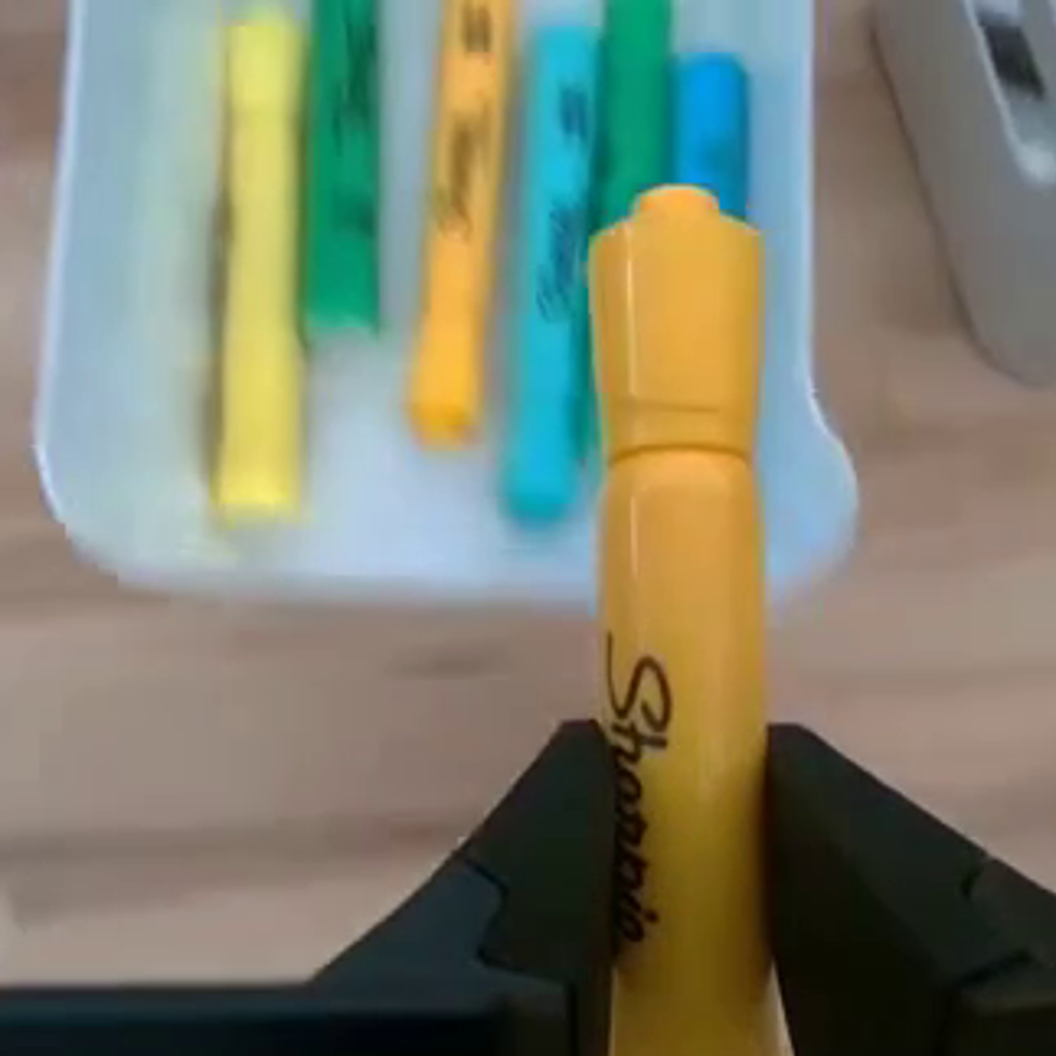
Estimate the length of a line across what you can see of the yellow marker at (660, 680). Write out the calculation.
Real size ≈ 1.5 cm
Endpoints: (605, 681), (762, 679)
Size in the image = √((762 - 605)² + (681 - 679)²) = 157 px
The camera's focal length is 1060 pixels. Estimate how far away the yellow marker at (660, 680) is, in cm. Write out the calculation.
Distance = focal length × real size / size in the image = 1060 × 1.5 / 157 = 10.1 cm
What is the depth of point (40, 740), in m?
0.246
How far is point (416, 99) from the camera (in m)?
0.261
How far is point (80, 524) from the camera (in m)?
0.172
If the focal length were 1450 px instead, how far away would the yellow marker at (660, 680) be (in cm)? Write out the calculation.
Distance = focal length × real size / size in the image = 1450 × 1.5 / 157 = 13.9 cm
